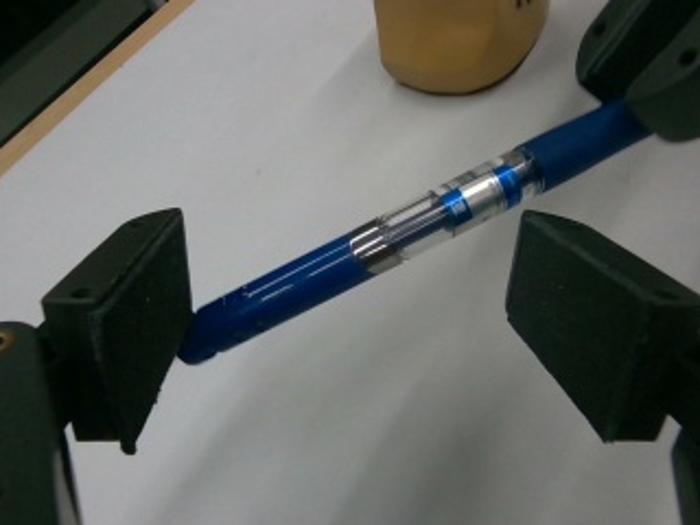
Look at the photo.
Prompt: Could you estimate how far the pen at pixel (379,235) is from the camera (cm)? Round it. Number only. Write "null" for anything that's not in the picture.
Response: 9

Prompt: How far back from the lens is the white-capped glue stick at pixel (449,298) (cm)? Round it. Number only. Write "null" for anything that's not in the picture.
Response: null

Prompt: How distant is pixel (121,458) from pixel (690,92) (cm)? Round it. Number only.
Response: 19

